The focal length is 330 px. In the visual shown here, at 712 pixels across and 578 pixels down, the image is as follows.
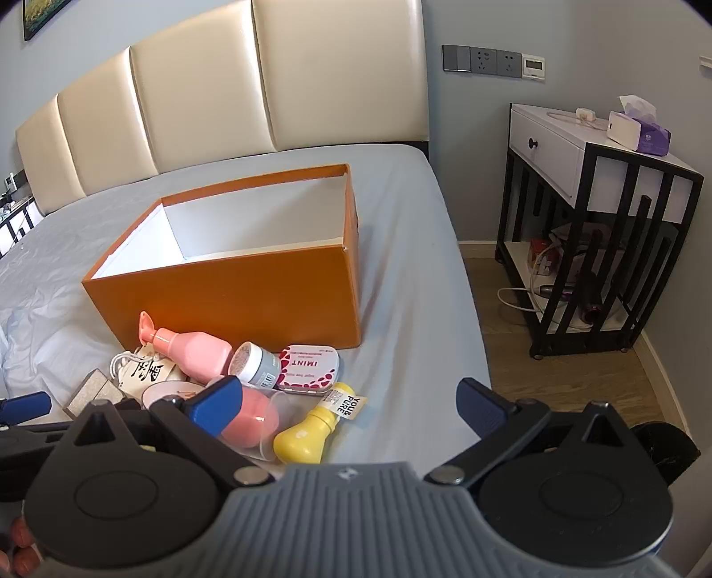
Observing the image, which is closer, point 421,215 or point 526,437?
point 526,437

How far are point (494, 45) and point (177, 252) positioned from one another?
1011 mm

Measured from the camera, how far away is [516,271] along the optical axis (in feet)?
3.359

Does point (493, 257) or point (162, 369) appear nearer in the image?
point (162, 369)

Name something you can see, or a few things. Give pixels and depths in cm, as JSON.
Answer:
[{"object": "little yellow bottle", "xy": [312, 431], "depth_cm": 23.0}, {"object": "black-framed nightstand", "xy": [596, 214], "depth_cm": 54.5}]

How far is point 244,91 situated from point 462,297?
89.8cm

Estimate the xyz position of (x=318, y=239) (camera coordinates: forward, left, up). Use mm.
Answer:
(497, 50, 91)

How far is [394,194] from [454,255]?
22.7cm

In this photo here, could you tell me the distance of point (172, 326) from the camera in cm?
30.2

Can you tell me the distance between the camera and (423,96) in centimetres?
79.8

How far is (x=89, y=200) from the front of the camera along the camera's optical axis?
41.44 inches

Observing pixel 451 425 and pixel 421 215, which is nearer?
pixel 451 425

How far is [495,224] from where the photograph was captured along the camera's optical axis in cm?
113.6

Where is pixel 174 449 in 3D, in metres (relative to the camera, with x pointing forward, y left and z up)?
(0.069, 0.044, -0.037)

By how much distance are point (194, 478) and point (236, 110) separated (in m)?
1.085

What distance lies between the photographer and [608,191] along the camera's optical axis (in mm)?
499

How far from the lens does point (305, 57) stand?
0.749 meters

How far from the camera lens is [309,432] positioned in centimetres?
22.9
